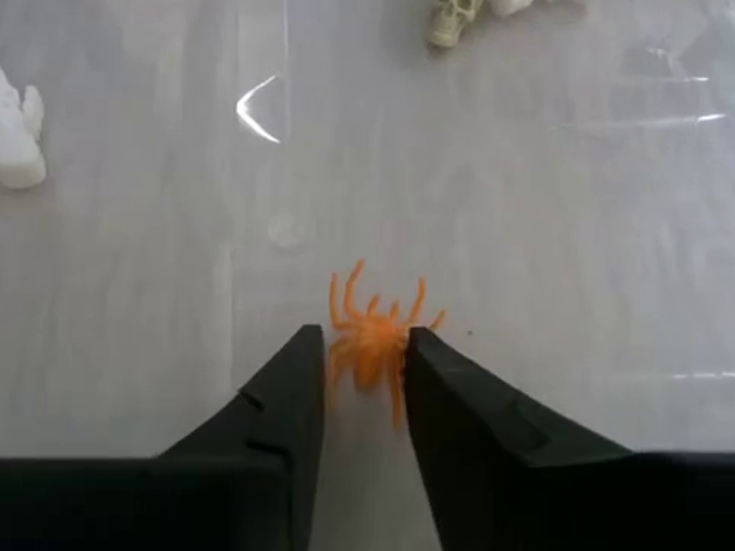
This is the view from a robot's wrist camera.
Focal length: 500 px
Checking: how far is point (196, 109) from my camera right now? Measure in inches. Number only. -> 5.1
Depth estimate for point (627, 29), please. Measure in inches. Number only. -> 6.0
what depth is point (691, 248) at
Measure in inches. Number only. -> 5.1
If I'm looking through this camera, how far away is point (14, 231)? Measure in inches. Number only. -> 4.4
